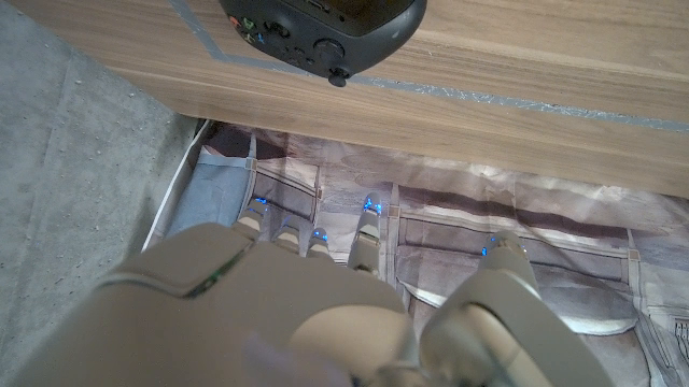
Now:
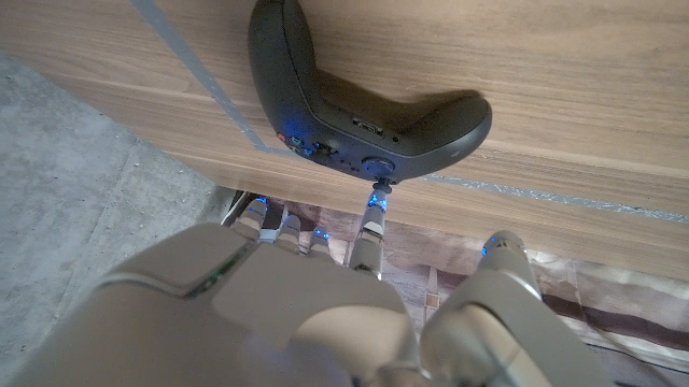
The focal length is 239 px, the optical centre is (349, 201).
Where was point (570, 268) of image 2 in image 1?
[510, 179]
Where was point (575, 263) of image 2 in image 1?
[515, 175]
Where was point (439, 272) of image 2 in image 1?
[401, 187]
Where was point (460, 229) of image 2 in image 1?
[420, 147]
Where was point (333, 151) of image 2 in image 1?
[285, 33]
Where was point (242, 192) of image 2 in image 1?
[205, 120]
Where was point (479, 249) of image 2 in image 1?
[437, 166]
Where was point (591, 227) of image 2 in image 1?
[524, 131]
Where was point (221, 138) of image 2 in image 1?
[171, 43]
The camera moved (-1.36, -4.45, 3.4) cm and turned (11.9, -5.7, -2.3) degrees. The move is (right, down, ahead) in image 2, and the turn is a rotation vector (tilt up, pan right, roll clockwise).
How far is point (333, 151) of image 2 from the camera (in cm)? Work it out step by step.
In image 1: (285, 33)
Lens distortion: small, but non-square pixels can throw off triangulation
Estimated depth ≈ 16.1 cm
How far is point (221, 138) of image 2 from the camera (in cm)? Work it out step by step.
In image 1: (171, 43)
Lens distortion: small, but non-square pixels can throw off triangulation
Estimated depth ≈ 31.3 cm
